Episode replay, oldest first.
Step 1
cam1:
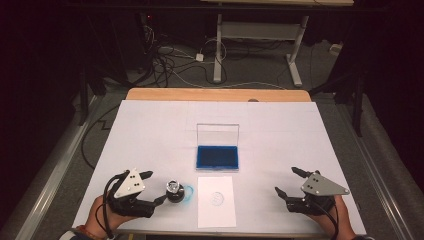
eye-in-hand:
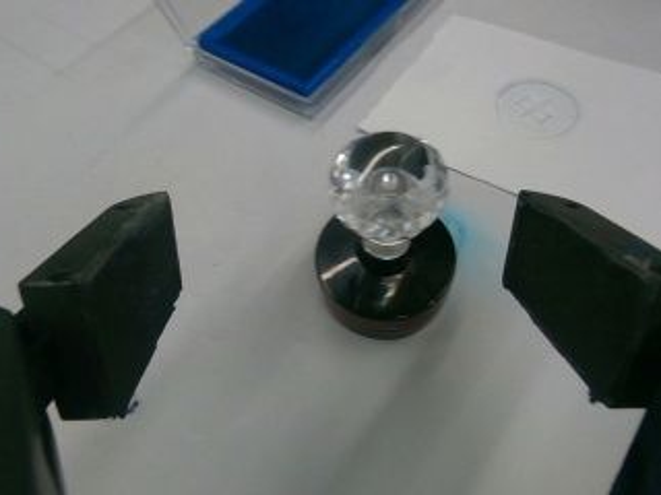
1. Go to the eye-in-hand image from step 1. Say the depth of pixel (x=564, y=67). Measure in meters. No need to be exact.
0.24
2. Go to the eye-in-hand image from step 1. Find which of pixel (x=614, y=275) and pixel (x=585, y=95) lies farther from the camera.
pixel (x=585, y=95)
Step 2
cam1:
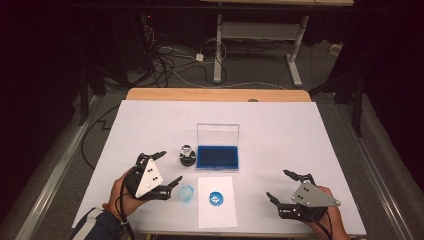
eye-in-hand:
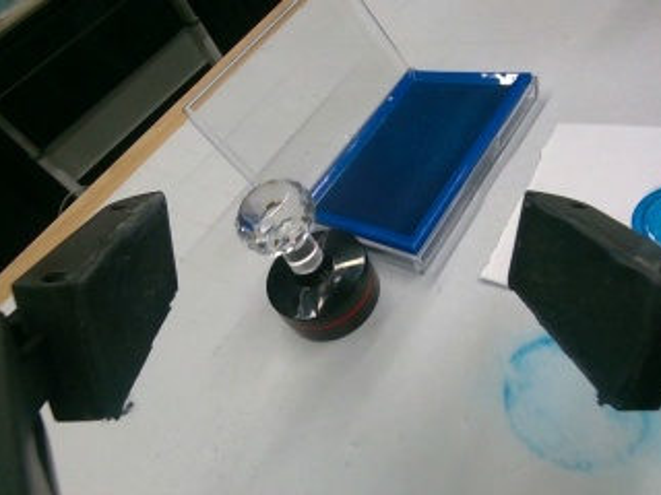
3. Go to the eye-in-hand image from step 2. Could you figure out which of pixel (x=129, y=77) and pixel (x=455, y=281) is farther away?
pixel (x=129, y=77)
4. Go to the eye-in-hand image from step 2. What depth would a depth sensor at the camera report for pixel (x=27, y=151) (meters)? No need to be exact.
1.42
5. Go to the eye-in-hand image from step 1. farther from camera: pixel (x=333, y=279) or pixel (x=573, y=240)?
pixel (x=333, y=279)
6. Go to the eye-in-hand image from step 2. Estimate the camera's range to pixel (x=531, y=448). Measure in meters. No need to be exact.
0.16
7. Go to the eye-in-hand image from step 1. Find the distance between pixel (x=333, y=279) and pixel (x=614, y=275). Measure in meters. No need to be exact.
0.10
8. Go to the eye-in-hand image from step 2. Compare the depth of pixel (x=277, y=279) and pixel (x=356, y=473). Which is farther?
pixel (x=277, y=279)
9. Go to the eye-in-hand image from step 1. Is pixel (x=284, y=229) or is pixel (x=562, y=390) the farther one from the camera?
pixel (x=284, y=229)
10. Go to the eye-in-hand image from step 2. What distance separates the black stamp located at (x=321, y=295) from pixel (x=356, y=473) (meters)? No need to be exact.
0.07
